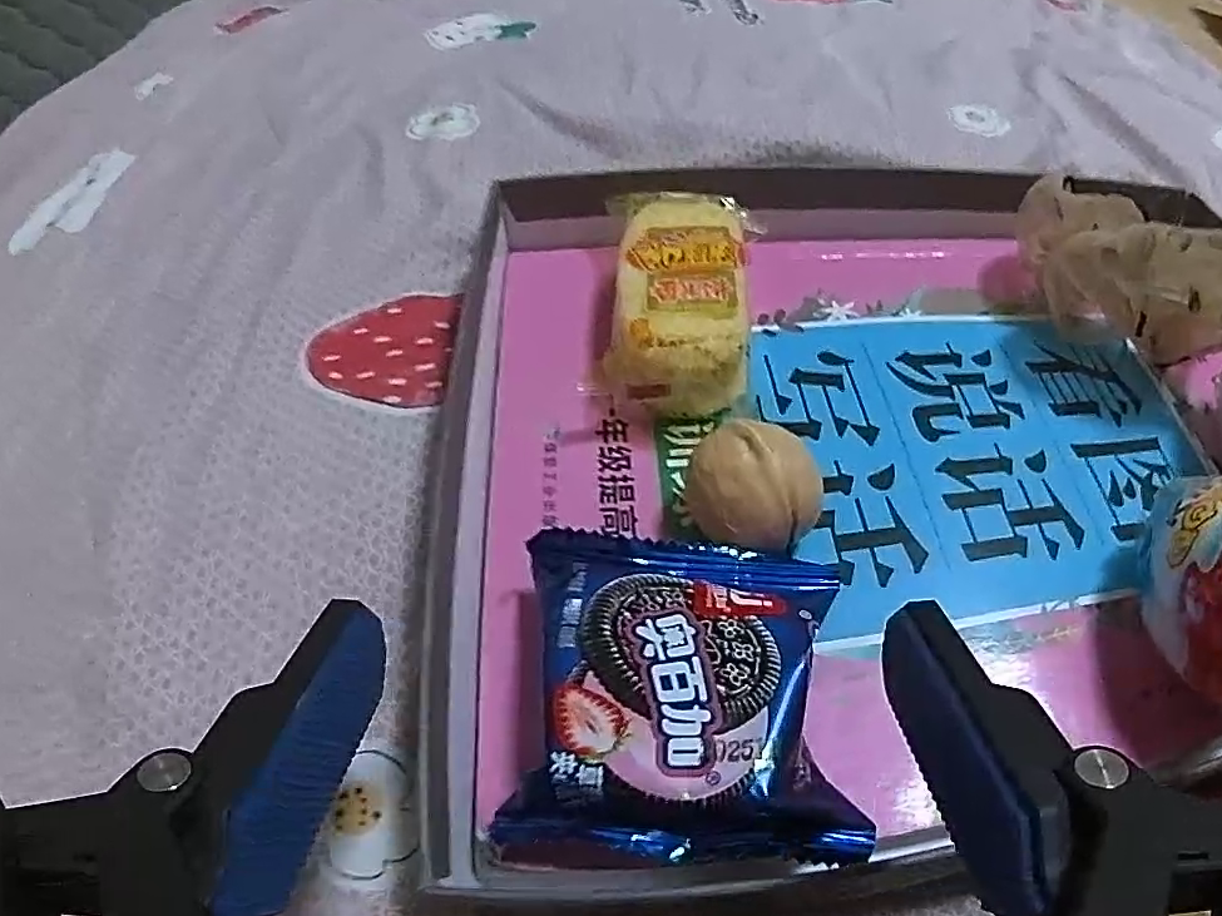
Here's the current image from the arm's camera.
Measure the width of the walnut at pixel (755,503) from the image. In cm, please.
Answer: 3.4 cm
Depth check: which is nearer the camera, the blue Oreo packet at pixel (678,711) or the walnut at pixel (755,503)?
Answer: the blue Oreo packet
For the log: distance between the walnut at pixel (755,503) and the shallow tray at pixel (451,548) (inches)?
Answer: 2.7 in
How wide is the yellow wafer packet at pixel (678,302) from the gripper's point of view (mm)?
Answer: 39 mm
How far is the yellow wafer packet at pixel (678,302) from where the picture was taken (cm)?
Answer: 22.2 cm
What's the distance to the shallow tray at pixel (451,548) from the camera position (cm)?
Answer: 16.5 cm
